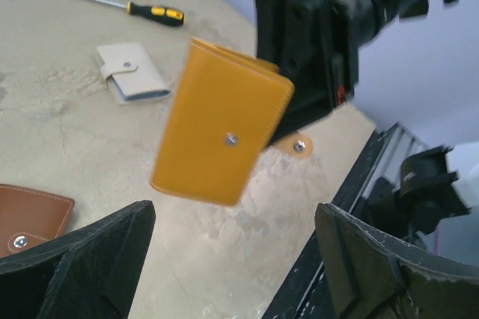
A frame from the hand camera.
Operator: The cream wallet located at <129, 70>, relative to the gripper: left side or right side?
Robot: left
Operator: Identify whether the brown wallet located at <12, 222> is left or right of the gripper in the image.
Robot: left
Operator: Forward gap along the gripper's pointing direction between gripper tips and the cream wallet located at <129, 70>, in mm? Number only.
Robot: 290
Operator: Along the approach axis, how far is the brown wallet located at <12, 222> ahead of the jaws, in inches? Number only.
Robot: 2.0
